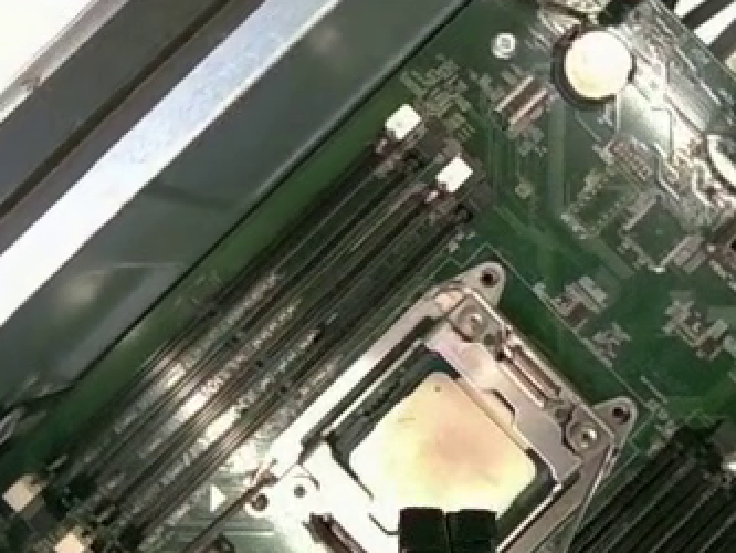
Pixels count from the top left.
1. depth of the point at (x=122, y=332) relative to the point at (x=120, y=129), how much more
Reply in plain English.
My estimate is 5.9 inches.
2. From the camera's viewpoint, is the point at (x=445, y=518) closer in than the cpu at (x=443, y=445)?
yes
3. Kindly provide the distance between the cpu at (x=443, y=445) and the point at (x=445, y=518). Reply in plain English.
Close to 4.1 inches.
4. Tell me how far it is between the point at (x=642, y=7) and the point at (x=122, y=332). Reply in plain English.
Approximately 7.2 inches.
5. Quick one: depth of the point at (x=642, y=7)? Reply in plain English.
Around 10.1 inches.
6. What depth would a depth sensor at the camera report for the point at (x=23, y=450)? Reply in plain English.
10.3 inches or so.
